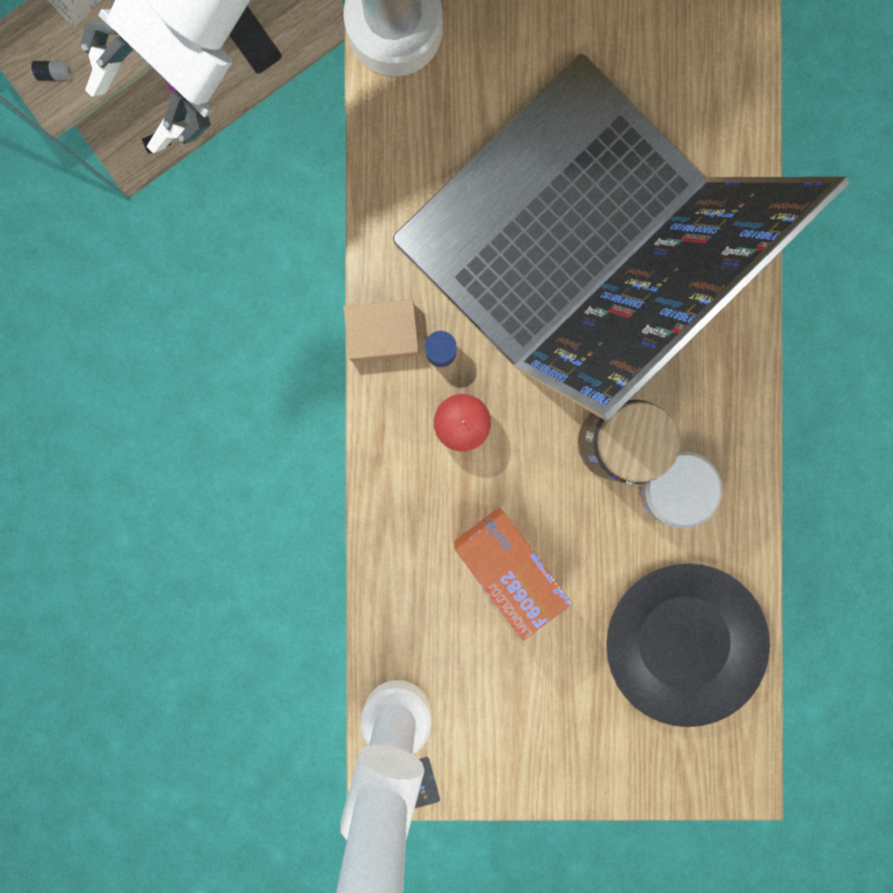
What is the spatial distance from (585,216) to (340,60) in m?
1.15

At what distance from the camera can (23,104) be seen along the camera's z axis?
1.62 metres

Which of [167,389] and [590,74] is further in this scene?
[167,389]

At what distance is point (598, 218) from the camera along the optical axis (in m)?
0.77

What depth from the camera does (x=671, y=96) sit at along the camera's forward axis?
0.78m

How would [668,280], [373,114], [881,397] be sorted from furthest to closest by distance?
1. [881,397]
2. [373,114]
3. [668,280]

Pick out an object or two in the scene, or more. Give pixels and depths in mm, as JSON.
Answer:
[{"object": "cylinder", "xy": [440, 348], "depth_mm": 741}, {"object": "plate", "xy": [688, 645], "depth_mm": 780}]

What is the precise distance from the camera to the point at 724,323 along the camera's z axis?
2.570 ft

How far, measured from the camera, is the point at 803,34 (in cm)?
162.2

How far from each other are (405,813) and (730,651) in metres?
0.42

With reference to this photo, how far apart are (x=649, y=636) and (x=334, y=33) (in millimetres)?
1539

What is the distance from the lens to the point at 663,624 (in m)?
0.78

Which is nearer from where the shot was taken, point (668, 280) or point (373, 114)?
point (668, 280)

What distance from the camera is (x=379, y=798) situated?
0.55m

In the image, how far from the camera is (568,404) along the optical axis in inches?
30.85

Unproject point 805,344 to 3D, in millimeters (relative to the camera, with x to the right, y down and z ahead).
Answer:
(855, -244, 1622)

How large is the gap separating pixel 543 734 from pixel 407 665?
6.90 inches

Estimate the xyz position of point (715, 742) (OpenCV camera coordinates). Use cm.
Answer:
(31.0, 34.1, 78.4)
